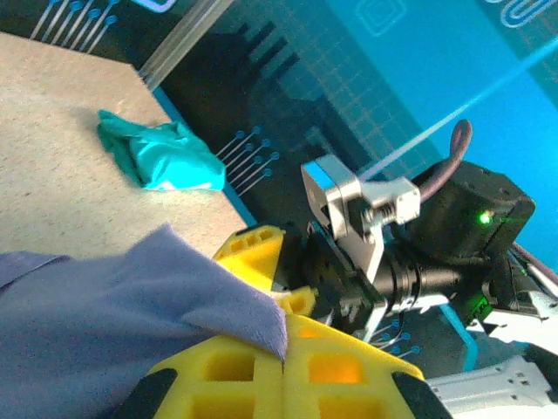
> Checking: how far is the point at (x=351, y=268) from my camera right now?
223 mm
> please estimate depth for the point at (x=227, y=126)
798 mm
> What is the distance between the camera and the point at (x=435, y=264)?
259 mm
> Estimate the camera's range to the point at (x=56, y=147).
470 mm
